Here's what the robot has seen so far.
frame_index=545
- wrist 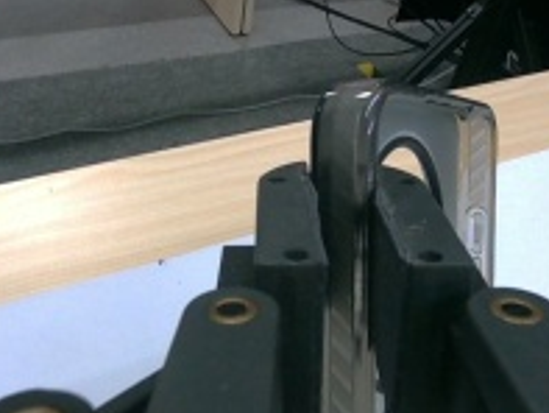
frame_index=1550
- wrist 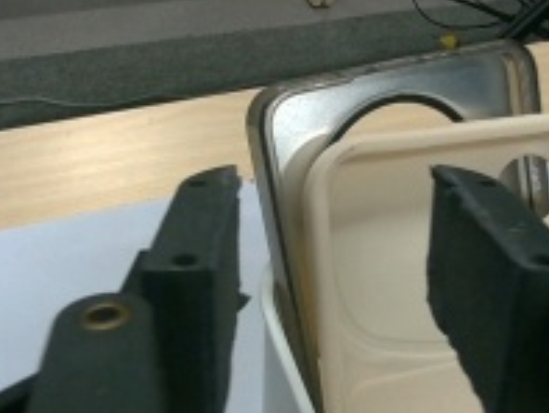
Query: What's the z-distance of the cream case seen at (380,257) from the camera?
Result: 149mm.
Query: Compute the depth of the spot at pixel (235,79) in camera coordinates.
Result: 1494mm.
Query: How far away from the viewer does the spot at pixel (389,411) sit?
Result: 150mm.
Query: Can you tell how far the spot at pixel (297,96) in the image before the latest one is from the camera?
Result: 1580mm.
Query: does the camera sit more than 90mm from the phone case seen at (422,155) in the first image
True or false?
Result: True.
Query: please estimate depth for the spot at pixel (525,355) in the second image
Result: 76mm.
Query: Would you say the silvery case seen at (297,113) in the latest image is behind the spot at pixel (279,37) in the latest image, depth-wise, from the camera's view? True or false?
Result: False.
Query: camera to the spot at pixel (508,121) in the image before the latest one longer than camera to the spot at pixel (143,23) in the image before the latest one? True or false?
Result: False.
